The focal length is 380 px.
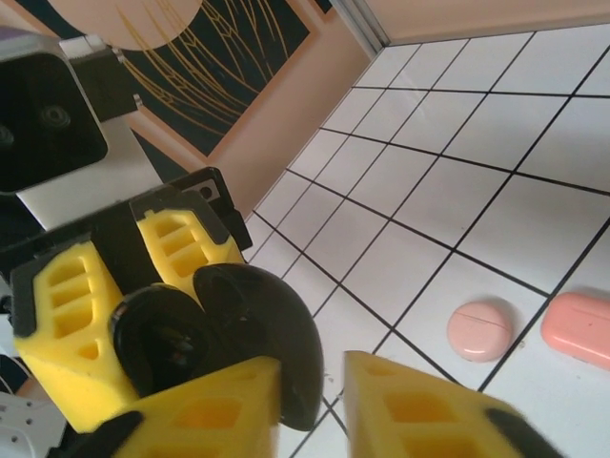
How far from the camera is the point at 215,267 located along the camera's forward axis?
0.332 ft

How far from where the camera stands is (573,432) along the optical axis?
0.24 metres

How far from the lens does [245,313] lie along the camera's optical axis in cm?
9.1

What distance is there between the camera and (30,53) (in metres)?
0.12

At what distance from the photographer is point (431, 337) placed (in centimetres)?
34.3

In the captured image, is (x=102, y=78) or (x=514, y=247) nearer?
(x=102, y=78)

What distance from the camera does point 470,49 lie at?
1.758 ft

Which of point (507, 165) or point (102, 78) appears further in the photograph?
point (507, 165)

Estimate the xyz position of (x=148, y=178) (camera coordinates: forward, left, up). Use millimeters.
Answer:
(170, 71, 25)

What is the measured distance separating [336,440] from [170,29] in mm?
640

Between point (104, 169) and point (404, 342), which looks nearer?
point (104, 169)

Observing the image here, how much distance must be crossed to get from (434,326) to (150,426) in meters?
0.33

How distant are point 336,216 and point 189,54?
384 millimetres

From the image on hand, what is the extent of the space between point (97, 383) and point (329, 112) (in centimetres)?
69.5

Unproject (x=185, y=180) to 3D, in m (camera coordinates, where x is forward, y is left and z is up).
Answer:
(0.174, 0.055, 0.024)

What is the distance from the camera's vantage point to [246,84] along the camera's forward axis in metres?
0.69

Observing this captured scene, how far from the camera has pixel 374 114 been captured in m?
0.61
